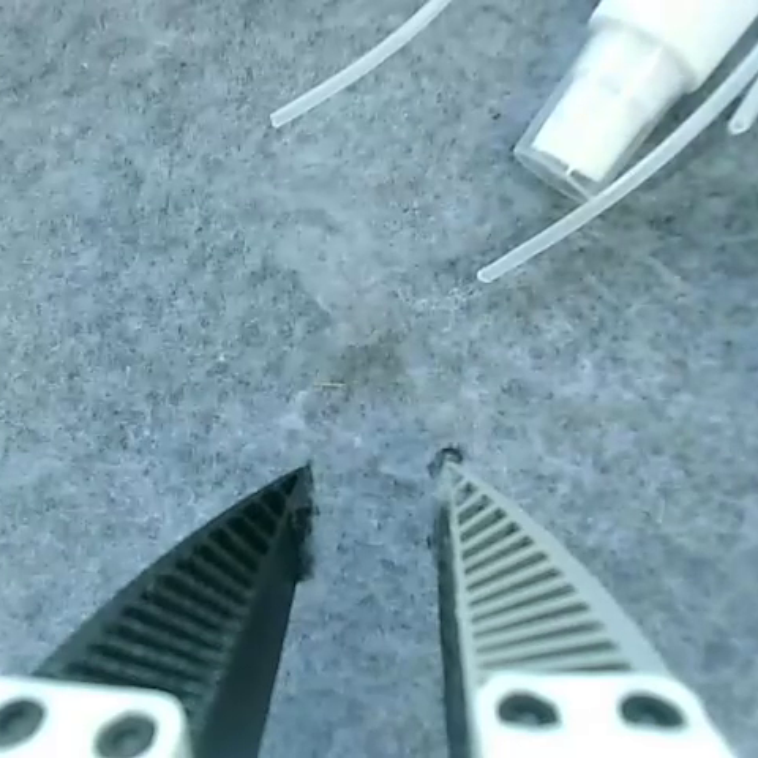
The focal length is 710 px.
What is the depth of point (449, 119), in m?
0.14
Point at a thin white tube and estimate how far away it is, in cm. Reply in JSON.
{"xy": [318, 95], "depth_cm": 15.5}
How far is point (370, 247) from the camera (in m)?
0.15
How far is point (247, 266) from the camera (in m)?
0.16
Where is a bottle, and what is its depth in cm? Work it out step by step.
Pixel: (654, 51)
Endpoints: (590, 38), (673, 104)
Size in pixels = sqrt((673 - 590)^2 + (104 - 38)^2) = 106 px
True size: about 1.8 cm
Distance from the camera = focal length * true size / size in pixels = 710 * 1.8 / 106 = 12.1 cm
